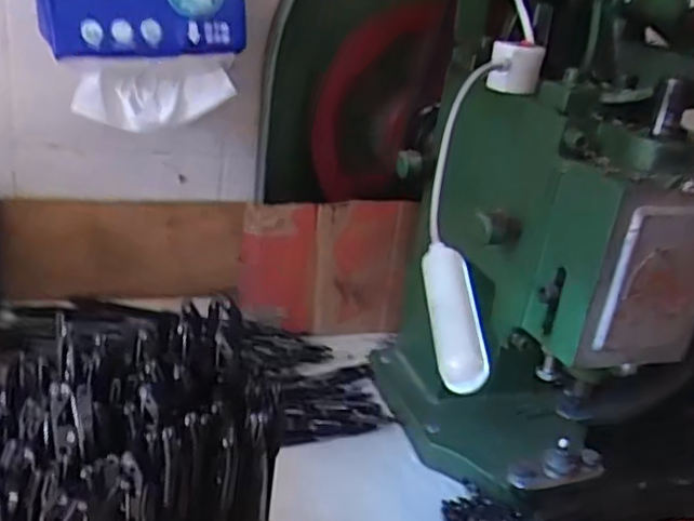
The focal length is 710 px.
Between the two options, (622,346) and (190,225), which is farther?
(190,225)

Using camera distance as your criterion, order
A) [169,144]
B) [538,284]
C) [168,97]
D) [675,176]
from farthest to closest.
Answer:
[169,144], [168,97], [538,284], [675,176]

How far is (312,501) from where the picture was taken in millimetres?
539

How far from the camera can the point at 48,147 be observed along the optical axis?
27.36 inches

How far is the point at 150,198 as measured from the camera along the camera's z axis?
2.481 feet

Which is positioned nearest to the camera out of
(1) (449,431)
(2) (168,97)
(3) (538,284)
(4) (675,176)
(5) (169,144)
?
(4) (675,176)

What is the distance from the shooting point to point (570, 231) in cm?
43.7

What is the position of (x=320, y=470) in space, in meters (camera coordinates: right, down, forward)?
(-0.021, 0.167, 0.565)

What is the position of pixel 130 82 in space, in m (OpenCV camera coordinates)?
(-0.190, -0.156, 0.623)

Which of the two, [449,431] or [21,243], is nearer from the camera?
[449,431]

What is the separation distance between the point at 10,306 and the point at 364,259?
1.180ft

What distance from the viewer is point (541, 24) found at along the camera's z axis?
0.594 metres

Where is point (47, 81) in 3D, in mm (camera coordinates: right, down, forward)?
(-280, -167, 664)

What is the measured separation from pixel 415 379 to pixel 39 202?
40.0cm

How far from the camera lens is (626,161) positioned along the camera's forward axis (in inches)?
16.76

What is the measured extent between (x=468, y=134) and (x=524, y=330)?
0.151 m

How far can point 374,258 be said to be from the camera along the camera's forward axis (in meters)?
0.716

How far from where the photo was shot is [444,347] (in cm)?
34.9

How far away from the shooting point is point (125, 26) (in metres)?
0.595

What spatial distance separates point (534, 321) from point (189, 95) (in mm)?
372

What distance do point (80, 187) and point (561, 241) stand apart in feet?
1.621

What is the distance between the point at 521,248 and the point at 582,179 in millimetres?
68

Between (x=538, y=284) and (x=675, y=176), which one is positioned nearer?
(x=675, y=176)
